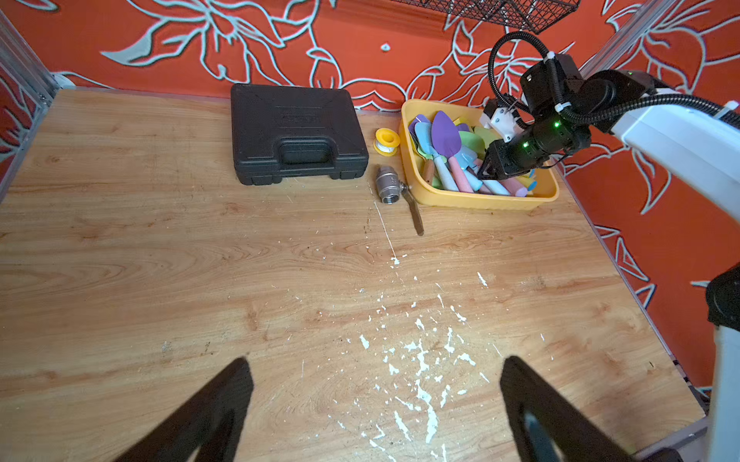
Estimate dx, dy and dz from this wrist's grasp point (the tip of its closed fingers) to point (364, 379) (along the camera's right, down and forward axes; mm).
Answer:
(-14, 160, 277)

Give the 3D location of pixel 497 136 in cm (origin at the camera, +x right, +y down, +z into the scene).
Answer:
(31.4, -20.9, 66.3)

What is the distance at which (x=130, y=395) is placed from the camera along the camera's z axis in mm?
302

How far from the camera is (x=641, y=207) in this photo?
2.067 feet

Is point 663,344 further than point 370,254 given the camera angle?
Yes

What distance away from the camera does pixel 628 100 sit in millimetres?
329

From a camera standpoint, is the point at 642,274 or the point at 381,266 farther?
the point at 642,274

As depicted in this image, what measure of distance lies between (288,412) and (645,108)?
566 millimetres

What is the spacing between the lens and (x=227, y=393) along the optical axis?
0.085 meters

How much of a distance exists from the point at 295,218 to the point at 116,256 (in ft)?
0.811

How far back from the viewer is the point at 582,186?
751 millimetres

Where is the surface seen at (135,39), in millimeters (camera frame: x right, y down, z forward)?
(-414, -296, 446)

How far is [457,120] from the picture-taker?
0.640m

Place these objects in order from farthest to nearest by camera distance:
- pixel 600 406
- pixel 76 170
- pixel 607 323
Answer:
pixel 607 323 > pixel 600 406 > pixel 76 170

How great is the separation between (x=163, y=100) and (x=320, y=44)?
12.74 inches

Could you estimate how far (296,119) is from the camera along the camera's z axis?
48.2 cm

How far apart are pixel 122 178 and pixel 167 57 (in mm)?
232

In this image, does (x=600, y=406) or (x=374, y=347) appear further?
(x=600, y=406)

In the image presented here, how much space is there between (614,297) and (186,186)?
872 millimetres

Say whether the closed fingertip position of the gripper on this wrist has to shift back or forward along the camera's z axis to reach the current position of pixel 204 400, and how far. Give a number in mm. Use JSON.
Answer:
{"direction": "back", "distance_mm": 20}

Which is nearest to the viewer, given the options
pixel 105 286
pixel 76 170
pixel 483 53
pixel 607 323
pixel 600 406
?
pixel 105 286

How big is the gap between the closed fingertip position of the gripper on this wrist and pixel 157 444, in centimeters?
6.2

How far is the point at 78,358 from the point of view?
30.5 centimetres

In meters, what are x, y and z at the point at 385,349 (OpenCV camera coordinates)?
(0.016, 0.181, 0.397)

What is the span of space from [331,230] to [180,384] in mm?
279

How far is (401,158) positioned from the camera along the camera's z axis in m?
0.595

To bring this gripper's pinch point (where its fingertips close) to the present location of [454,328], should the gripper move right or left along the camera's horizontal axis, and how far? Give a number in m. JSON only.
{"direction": "right", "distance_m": 0.137}
